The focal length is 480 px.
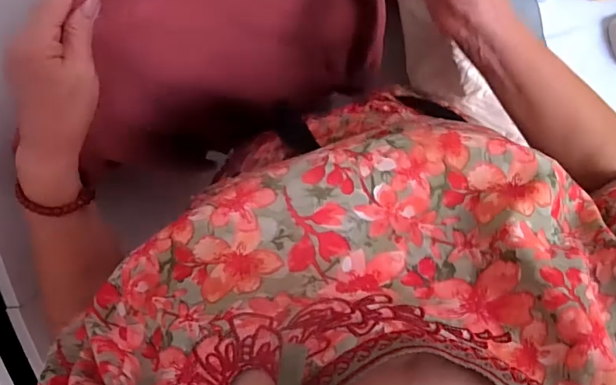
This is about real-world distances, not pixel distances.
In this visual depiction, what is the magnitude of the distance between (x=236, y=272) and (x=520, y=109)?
0.808 feet

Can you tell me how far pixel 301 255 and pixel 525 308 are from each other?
0.367ft

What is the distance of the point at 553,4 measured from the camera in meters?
0.577

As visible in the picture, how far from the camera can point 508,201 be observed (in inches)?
8.35

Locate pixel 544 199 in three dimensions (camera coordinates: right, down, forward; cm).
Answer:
(11.3, 0.7, 21.1)

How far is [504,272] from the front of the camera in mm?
199

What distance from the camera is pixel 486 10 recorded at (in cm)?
30.7

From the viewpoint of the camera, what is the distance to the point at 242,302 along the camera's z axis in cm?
23.1

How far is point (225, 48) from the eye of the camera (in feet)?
1.602

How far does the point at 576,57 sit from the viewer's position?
597mm

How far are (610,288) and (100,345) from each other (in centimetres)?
24.3

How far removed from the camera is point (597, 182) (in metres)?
0.331

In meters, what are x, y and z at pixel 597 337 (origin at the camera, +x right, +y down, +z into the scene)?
(0.113, 0.062, 0.159)

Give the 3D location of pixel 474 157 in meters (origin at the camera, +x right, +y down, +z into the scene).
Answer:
(0.083, -0.015, 0.229)

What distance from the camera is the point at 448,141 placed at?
233mm
